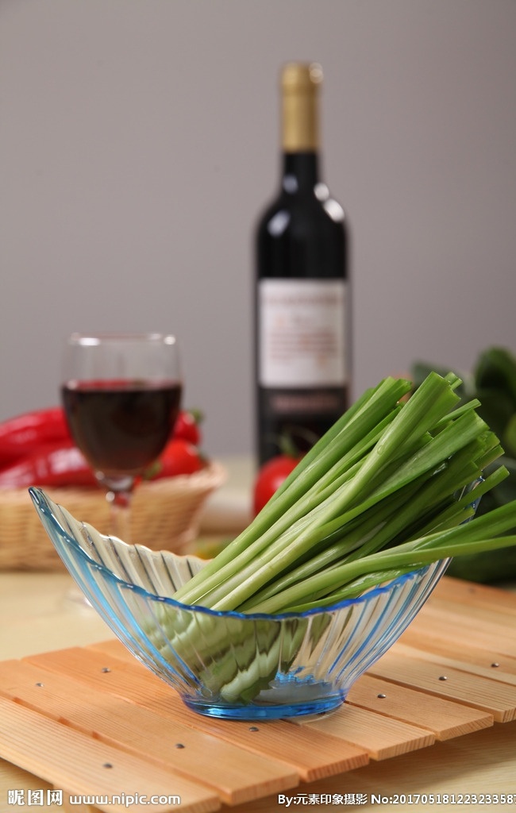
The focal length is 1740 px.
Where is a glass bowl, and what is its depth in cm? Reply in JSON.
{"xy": [231, 641], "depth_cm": 81.5}
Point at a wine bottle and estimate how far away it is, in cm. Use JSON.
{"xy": [300, 287], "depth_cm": 128.3}
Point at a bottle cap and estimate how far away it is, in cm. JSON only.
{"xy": [300, 105], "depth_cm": 132.2}
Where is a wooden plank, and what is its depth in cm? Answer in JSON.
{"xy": [170, 704], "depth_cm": 85.6}
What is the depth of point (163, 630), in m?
0.82
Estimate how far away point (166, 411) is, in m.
1.13
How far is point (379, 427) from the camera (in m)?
0.86
